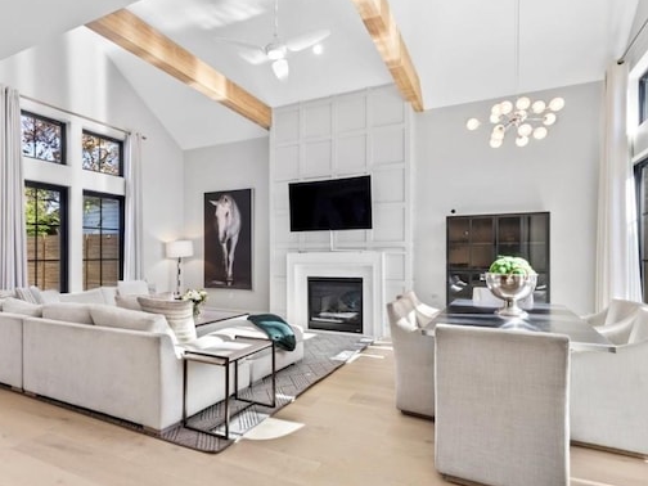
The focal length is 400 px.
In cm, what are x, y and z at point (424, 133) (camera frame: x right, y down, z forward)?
(148, -163, 610)

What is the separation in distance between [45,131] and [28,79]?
714 mm

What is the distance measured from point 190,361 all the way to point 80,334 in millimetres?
899

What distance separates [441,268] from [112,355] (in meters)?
4.46

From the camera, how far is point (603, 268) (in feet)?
15.9

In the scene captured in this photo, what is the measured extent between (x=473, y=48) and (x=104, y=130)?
560 cm

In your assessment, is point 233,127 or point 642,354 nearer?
point 642,354

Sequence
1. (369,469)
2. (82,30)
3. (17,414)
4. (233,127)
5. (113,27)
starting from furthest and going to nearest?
1. (233,127)
2. (82,30)
3. (113,27)
4. (17,414)
5. (369,469)

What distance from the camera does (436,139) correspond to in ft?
19.8

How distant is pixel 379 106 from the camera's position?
6055 mm

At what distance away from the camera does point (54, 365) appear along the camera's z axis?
3.03m

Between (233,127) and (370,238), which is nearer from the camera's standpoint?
(370,238)

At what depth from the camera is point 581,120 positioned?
5.32 m

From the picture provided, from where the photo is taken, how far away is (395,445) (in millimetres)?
2561

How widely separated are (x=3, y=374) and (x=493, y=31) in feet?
20.8

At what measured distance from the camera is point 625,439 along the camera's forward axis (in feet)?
8.22

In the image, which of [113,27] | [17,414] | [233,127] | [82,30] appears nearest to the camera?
[17,414]

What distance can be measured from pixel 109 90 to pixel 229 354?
5.72 metres

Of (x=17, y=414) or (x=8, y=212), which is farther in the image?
(x=8, y=212)

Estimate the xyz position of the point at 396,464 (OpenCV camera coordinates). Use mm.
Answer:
(410, 1271, 2326)

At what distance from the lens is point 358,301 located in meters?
6.19

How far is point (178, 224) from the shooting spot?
25.5 feet

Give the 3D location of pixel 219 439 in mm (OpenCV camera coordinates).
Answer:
(-682, 1268, 2552)
